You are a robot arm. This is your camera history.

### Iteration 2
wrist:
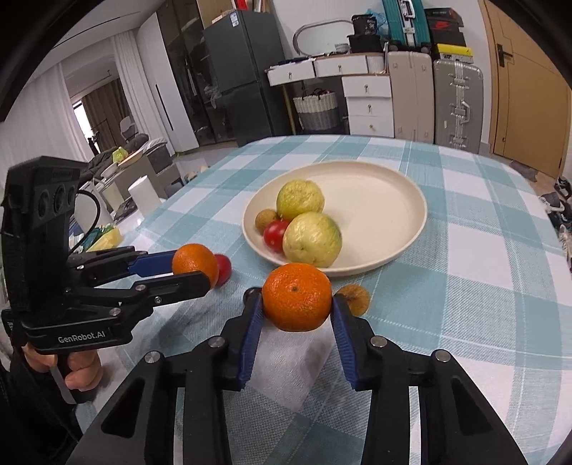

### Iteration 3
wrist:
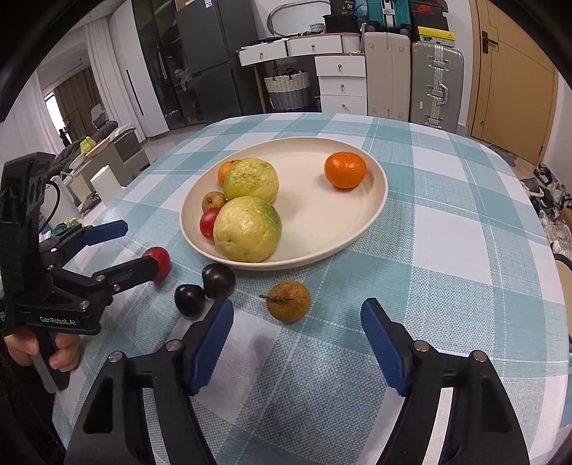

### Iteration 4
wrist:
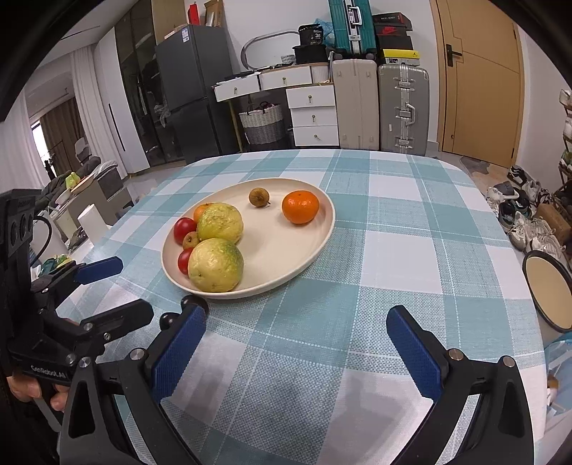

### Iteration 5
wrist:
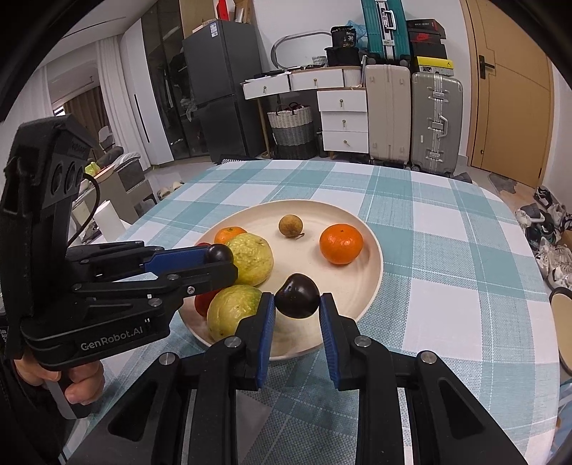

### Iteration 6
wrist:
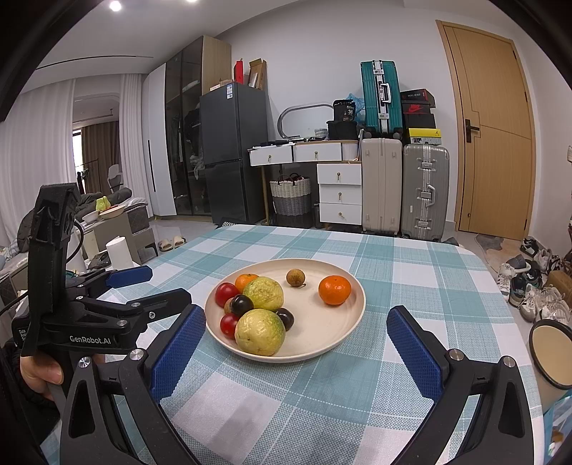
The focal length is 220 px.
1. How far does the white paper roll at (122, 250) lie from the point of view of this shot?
Around 21.3 inches.
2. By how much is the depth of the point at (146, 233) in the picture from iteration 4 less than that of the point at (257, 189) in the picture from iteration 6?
71.0 inches.
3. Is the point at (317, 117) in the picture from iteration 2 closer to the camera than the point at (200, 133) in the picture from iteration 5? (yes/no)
Yes.
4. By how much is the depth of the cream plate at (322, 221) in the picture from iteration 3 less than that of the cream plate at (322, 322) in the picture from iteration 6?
2.4 inches.
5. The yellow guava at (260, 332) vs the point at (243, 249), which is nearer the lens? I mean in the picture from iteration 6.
The yellow guava at (260, 332).
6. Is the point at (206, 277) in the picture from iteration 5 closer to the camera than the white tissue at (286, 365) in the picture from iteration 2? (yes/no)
Yes.
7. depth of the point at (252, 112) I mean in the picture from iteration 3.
Around 68.9 inches.
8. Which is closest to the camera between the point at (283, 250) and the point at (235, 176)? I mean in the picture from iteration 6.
The point at (283, 250).
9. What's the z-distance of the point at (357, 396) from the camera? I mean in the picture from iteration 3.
Around 4.1 inches.
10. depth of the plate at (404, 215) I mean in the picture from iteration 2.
Around 8.8 inches.
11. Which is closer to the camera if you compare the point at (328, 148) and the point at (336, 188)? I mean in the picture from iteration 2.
The point at (336, 188).
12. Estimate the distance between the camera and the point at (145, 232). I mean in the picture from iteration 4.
Around 12.7 inches.
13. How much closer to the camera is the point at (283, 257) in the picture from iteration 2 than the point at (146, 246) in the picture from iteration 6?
52.7 inches.
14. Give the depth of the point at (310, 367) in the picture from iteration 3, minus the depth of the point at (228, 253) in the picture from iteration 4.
-2.2 inches.
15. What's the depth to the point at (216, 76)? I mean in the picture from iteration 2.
Around 62.6 inches.
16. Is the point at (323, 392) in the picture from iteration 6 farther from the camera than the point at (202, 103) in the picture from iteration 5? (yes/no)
No.
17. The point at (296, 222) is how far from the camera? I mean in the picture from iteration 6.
Around 80.0 inches.
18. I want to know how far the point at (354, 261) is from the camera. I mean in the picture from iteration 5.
Around 8.6 inches.
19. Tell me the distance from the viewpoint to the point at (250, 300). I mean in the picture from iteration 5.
Around 5.7 inches.
